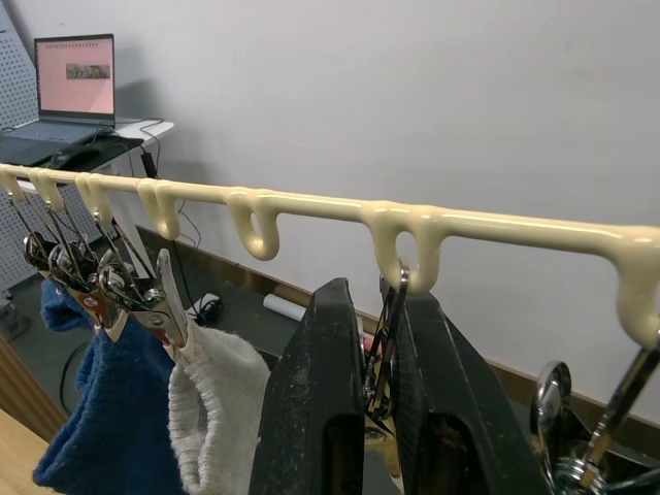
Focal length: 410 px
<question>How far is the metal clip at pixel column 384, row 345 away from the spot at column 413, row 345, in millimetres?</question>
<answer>14</answer>
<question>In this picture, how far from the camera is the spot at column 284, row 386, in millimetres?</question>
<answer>65</answer>
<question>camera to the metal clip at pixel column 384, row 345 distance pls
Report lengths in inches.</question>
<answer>3.3</answer>
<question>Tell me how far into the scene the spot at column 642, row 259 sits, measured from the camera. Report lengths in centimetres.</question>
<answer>6.0</answer>
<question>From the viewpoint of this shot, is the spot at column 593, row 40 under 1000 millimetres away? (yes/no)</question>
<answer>yes</answer>
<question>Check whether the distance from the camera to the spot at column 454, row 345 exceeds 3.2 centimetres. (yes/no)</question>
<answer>yes</answer>
